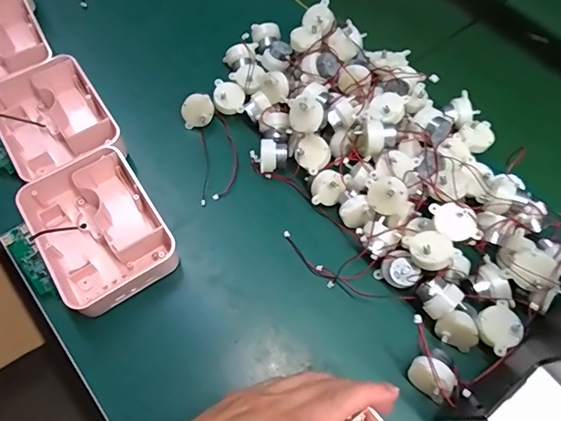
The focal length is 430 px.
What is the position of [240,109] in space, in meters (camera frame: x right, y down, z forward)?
(-0.042, -0.104, 0.446)

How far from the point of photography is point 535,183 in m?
0.511

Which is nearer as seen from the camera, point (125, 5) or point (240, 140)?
point (240, 140)

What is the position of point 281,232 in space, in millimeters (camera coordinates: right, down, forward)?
(0, 21, 410)

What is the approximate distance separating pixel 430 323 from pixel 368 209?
10.7 centimetres

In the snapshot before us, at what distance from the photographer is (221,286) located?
1.269ft

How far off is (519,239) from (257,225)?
231 millimetres

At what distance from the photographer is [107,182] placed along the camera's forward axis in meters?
0.413

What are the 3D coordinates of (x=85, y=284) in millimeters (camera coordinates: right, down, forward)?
(-171, 65, 368)

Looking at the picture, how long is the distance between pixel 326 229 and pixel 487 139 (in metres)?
0.185

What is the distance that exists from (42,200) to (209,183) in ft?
0.506

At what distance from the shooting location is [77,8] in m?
0.507

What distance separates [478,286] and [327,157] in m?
0.168

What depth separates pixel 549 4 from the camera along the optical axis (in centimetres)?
75.7

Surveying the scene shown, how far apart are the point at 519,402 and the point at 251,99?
0.341 m

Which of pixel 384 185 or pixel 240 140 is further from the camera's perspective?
pixel 240 140

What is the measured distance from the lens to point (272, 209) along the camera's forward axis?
42.3 cm

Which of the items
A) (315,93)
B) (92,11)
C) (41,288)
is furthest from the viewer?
(92,11)

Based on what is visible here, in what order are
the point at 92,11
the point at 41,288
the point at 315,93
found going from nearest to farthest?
the point at 41,288, the point at 315,93, the point at 92,11

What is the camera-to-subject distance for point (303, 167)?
0.415 metres

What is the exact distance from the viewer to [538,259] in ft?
1.188

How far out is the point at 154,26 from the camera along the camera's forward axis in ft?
1.897

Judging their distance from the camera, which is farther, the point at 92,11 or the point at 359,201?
the point at 92,11
